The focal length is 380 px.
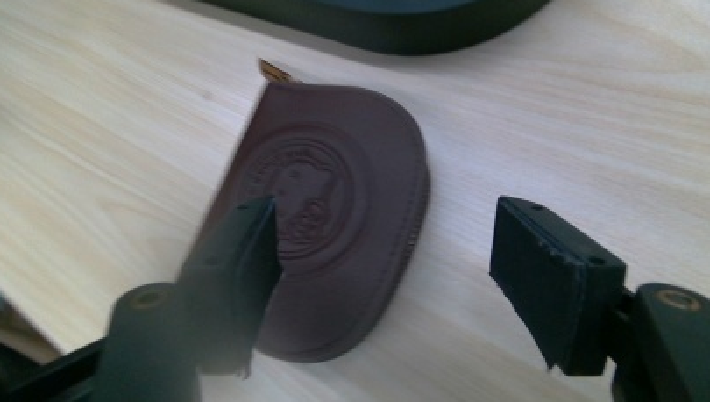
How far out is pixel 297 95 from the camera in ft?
0.529

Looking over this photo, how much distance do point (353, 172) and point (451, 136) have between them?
50mm

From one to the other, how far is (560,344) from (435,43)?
0.134 metres

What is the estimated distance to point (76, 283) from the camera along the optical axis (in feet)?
0.653

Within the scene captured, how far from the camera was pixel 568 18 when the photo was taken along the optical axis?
16.3cm

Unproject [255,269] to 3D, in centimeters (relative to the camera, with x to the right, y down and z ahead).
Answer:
(-2.1, 1.5, 8.2)

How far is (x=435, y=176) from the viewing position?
16.3 centimetres

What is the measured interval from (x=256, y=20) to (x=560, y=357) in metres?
0.210

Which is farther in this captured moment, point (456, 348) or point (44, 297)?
point (44, 297)

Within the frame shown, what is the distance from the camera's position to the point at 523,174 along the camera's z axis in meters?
0.154

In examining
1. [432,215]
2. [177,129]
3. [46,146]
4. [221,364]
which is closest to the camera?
[221,364]

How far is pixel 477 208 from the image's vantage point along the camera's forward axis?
155 mm

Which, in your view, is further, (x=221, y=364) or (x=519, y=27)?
(x=519, y=27)

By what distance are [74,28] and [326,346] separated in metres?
0.270

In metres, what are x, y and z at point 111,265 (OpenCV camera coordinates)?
(-0.127, 0.034, 0.196)

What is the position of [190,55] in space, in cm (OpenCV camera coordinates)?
(-9.5, -8.4, 21.7)

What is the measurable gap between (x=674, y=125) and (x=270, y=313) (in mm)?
166

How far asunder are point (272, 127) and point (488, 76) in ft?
0.316

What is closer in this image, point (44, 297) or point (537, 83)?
point (537, 83)

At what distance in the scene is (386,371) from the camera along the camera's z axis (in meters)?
0.150

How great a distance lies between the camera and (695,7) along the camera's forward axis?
5.95 inches

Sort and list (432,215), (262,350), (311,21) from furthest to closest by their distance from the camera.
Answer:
(311,21) > (432,215) > (262,350)

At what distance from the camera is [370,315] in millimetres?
131
